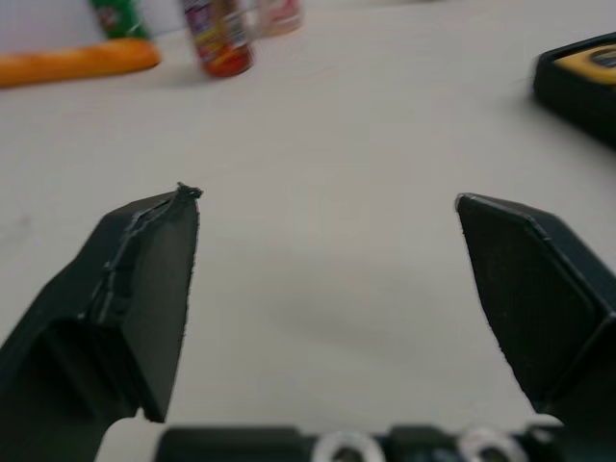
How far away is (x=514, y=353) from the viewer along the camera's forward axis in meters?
0.074

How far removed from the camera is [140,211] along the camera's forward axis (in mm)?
72

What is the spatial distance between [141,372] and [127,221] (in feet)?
0.085

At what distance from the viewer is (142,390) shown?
0.063 metres

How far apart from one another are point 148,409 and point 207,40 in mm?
417

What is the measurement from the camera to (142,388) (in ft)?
0.205

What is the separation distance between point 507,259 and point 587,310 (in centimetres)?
2.0

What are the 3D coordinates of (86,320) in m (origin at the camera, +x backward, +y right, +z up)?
(-0.054, -0.032, -0.013)

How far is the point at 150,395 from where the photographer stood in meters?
0.064

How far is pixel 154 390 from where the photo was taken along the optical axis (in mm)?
65

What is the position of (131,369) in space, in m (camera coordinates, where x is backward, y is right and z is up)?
(-0.060, -0.028, -0.022)

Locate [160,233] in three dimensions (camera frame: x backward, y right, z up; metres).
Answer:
(-0.069, -0.027, -0.001)

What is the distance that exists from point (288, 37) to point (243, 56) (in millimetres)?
115

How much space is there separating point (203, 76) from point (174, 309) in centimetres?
44.5

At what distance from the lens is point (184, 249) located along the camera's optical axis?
83mm

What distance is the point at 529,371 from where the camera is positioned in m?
0.070

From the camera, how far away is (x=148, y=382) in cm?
6.3
